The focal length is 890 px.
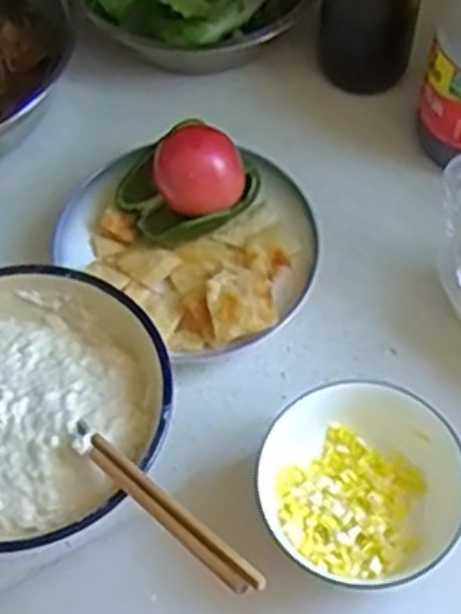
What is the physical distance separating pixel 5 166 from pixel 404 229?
31.3 cm

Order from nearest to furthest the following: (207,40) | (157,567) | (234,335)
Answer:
(157,567) → (234,335) → (207,40)

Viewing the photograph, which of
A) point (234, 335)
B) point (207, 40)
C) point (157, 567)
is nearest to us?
point (157, 567)

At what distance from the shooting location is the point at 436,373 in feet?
1.987

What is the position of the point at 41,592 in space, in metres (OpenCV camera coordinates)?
(-0.111, 0.169, 0.528)

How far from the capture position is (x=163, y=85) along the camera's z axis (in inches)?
29.13

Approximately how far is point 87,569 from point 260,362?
175mm

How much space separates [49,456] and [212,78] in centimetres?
36.8

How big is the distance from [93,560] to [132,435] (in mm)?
79

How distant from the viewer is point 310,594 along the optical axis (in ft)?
1.662

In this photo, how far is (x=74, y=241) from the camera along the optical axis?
0.626m

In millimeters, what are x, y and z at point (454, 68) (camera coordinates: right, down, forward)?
(153, -163, 604)

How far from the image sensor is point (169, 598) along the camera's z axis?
20.22 inches

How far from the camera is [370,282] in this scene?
63.1 centimetres

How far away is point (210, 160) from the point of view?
0.593 meters

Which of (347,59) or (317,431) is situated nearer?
(317,431)

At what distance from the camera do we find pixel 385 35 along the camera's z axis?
2.234 ft

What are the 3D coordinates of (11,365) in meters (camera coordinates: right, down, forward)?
(-0.136, 0.036, 0.558)

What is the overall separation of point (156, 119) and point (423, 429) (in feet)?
1.186

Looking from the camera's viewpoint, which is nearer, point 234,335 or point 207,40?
point 234,335

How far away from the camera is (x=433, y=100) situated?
2.102 ft

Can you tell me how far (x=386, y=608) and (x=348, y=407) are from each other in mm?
117

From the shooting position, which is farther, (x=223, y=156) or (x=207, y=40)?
(x=207, y=40)
